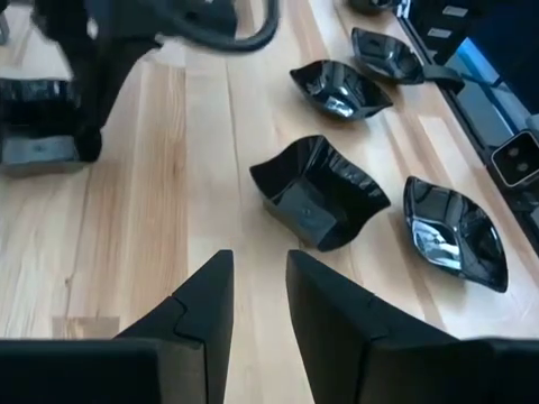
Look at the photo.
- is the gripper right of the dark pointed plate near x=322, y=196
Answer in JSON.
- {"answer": false}
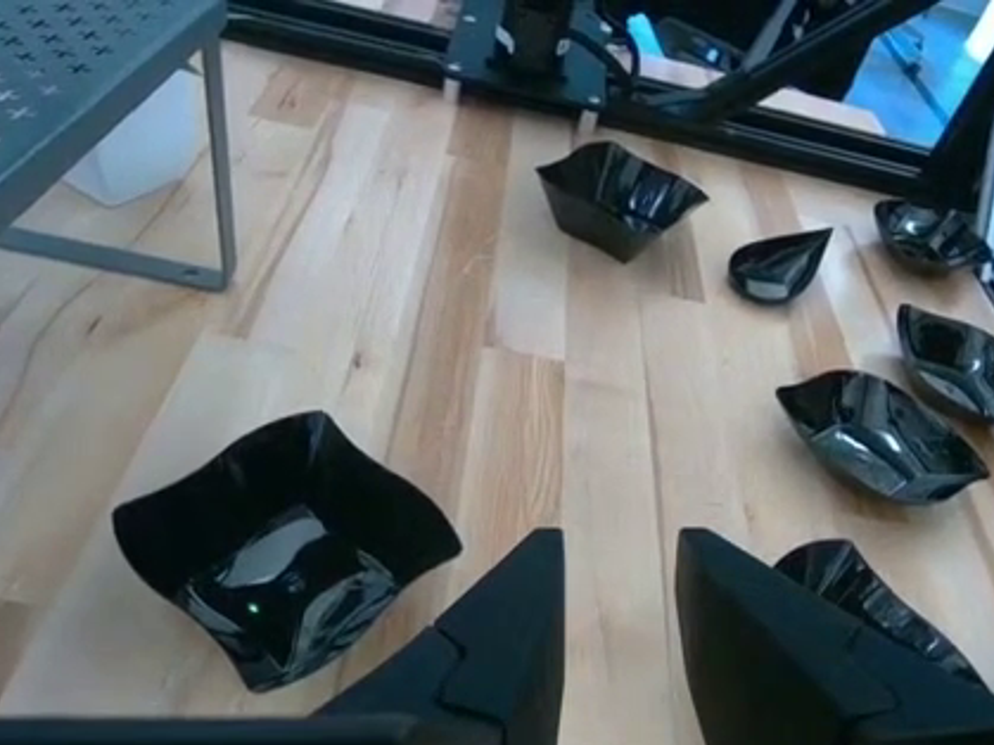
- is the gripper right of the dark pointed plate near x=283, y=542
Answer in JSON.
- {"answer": true}
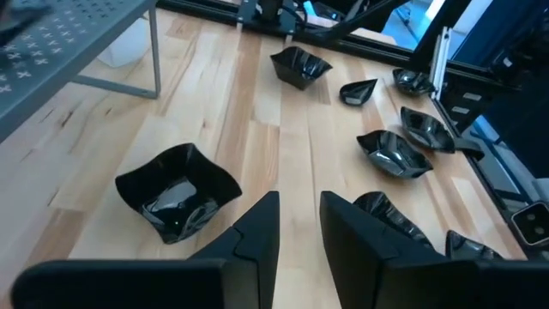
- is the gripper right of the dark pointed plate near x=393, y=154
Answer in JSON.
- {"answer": false}
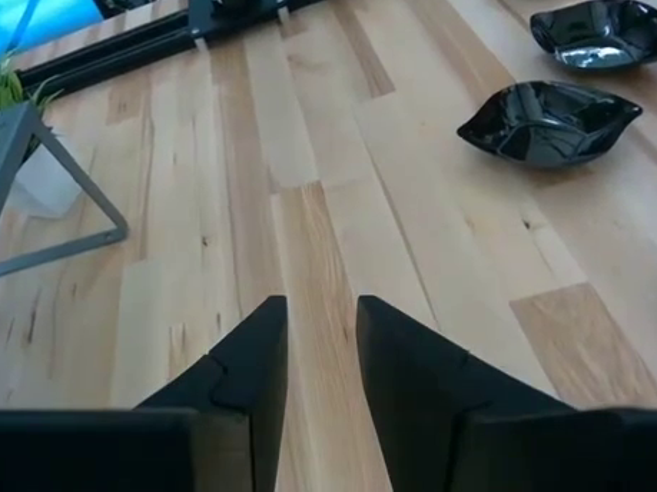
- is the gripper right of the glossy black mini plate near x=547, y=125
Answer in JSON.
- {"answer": false}
